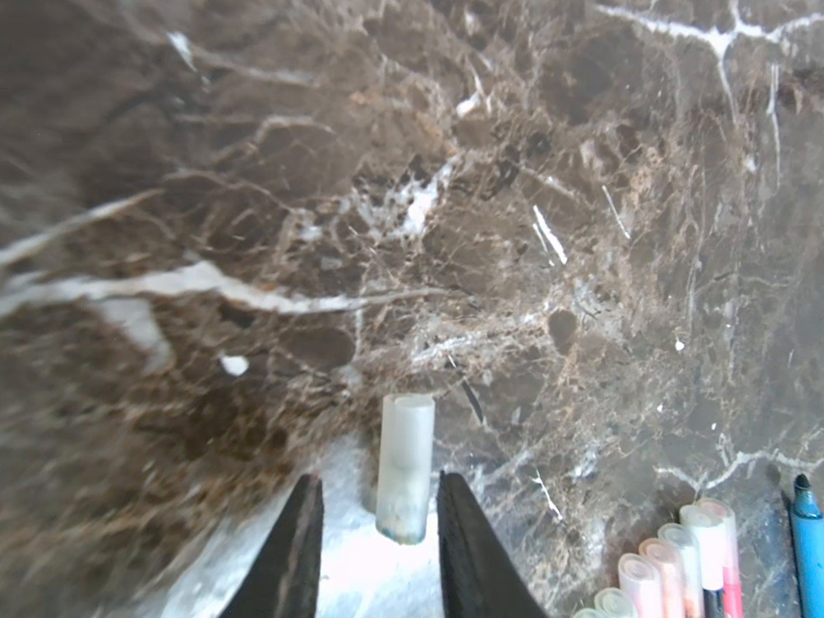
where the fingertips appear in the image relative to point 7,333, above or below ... Below.
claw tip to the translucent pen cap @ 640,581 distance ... 14.5 cm.
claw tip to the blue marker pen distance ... 32.4 cm.
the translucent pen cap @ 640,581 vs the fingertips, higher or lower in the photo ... Lower.
